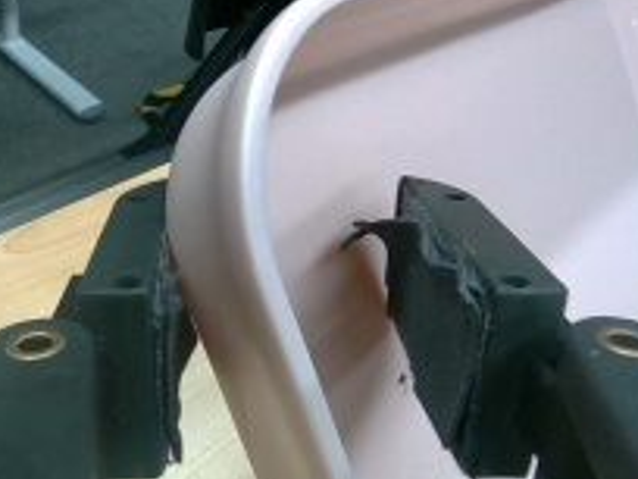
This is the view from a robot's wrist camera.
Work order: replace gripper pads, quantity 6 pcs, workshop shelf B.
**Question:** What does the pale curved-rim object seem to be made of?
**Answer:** Smooth plastic

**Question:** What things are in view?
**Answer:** Two black gripper fingers, a pale pinkish bin-like object with a curved rim, a light wooden surface, a grey floor and a pale metal leg in the background.

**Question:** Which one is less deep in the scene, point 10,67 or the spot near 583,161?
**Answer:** spot near 583,161

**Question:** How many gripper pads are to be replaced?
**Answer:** 6 pcs

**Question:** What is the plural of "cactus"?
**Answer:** Cacti or cactuses

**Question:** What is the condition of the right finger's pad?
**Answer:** Its dark surface is worn and ragged, with a torn strip peeling away at the top.

